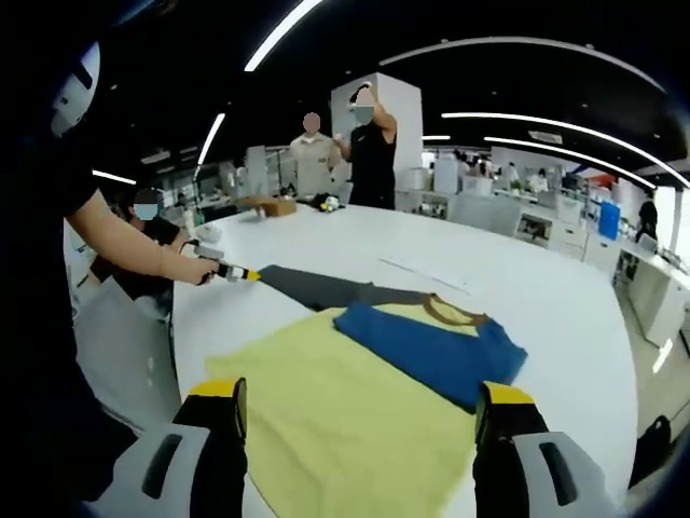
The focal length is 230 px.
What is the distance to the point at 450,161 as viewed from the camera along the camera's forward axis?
2210 mm

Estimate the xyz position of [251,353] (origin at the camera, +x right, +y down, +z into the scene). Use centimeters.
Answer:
(-17.2, 12.6, 33.2)

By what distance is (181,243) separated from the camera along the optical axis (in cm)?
102.1

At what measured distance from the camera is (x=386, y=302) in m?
0.454

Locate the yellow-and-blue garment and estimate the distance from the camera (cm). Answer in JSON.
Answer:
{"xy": [356, 404], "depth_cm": 25.4}

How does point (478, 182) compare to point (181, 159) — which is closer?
point (478, 182)

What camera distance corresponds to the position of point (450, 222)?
3.457ft

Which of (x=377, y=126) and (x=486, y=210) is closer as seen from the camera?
(x=486, y=210)

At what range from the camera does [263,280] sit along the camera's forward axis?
0.572 metres

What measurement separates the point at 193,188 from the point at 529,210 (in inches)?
238.49

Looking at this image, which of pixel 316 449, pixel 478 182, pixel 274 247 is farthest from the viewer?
pixel 478 182

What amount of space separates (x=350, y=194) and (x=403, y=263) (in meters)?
1.320

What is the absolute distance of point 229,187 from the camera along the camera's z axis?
4.514 meters

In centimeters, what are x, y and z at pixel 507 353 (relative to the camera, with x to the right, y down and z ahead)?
(23.9, 12.2, 29.2)

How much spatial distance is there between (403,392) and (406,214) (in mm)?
1110

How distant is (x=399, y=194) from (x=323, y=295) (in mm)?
2796

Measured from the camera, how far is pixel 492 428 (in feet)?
0.200

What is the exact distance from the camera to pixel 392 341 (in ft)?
1.145
